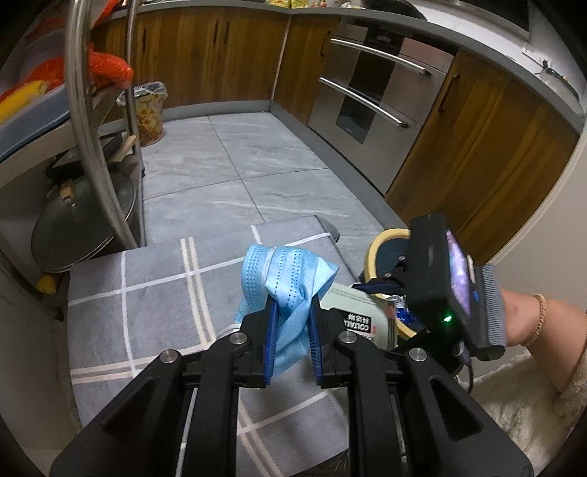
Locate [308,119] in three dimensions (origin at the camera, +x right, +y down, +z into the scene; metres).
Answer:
(0.093, -0.641, 1.066)

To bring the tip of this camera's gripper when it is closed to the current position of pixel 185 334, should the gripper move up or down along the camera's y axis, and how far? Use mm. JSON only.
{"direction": "down", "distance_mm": 94}

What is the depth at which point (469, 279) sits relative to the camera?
12.3 cm

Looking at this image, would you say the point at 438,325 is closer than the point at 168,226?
Yes

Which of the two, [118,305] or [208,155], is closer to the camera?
[118,305]

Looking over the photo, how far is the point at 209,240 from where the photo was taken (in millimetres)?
372

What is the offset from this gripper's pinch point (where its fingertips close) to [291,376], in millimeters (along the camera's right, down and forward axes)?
(0, 146, 132)

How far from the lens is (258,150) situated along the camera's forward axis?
103.0 centimetres

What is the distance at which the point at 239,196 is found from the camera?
0.796 m

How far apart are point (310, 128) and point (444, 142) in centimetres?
73.9

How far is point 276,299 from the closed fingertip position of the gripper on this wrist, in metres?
0.024

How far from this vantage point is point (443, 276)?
105 mm

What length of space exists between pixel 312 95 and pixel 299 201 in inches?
24.17

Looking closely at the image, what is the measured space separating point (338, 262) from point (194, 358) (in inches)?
13.78

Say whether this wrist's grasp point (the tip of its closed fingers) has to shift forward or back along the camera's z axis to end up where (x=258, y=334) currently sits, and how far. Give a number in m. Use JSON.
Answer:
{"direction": "back", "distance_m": 0.049}

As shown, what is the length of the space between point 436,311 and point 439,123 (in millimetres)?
671

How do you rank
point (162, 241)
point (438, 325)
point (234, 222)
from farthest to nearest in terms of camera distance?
point (234, 222), point (162, 241), point (438, 325)

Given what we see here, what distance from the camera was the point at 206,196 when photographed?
0.765 metres

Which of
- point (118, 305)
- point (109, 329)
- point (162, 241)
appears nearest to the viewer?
point (109, 329)

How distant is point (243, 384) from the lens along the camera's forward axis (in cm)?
6.3

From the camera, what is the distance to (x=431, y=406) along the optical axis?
0.040m

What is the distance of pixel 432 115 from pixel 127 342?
0.895 m

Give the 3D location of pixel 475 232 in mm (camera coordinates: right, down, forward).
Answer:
(543, -24, 499)

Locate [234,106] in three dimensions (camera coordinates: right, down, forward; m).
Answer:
(-0.365, -0.877, 1.253)

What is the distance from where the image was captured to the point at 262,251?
0.424 feet

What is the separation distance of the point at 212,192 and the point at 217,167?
17.0cm

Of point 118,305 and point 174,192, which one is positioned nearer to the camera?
point 118,305
